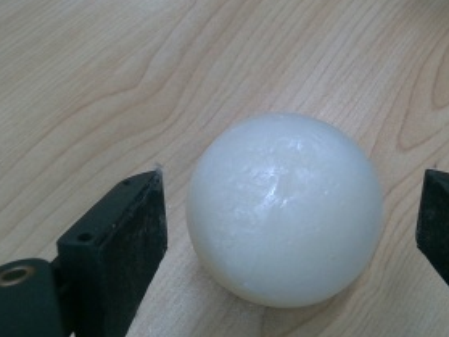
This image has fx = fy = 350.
(1) How much is the width of the white ball?
Solution: roughly 0.062 metres
